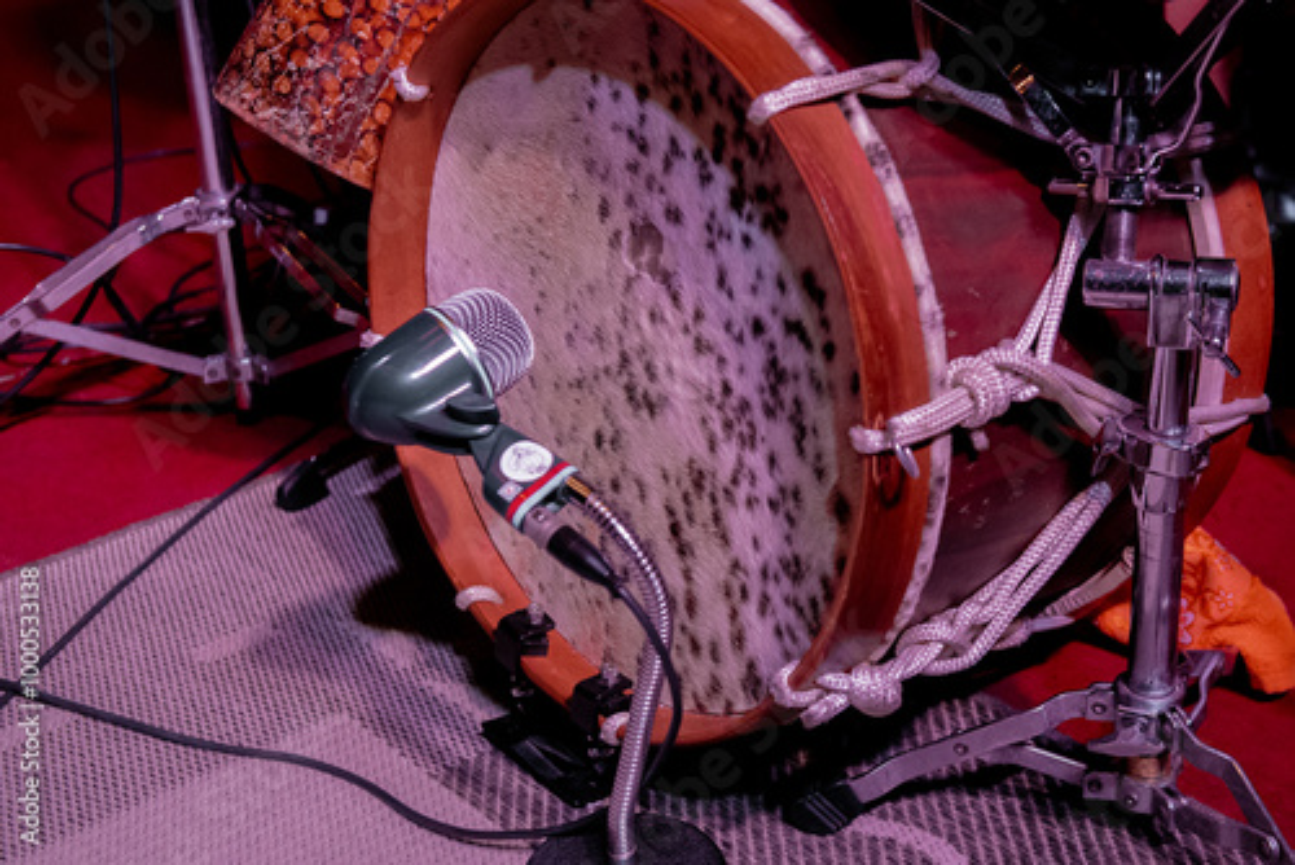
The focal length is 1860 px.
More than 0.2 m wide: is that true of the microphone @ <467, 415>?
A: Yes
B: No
B

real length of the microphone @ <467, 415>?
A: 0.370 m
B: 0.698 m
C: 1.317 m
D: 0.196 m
D

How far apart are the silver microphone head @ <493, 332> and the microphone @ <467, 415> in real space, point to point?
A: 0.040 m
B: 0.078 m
B

